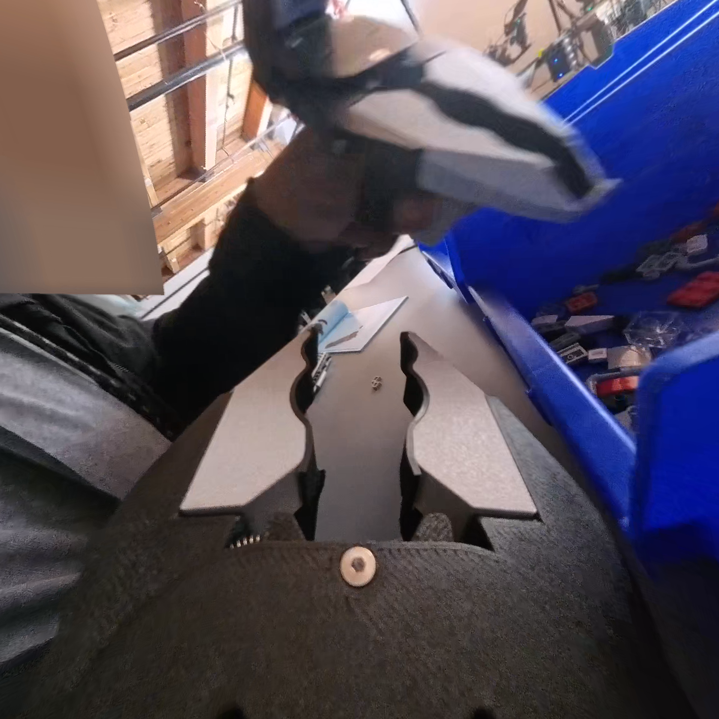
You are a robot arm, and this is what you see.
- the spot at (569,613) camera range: 5 cm.
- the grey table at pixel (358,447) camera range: 27 cm.
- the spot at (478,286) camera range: 23 cm.
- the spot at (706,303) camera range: 15 cm.
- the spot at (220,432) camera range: 8 cm.
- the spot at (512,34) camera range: 236 cm.
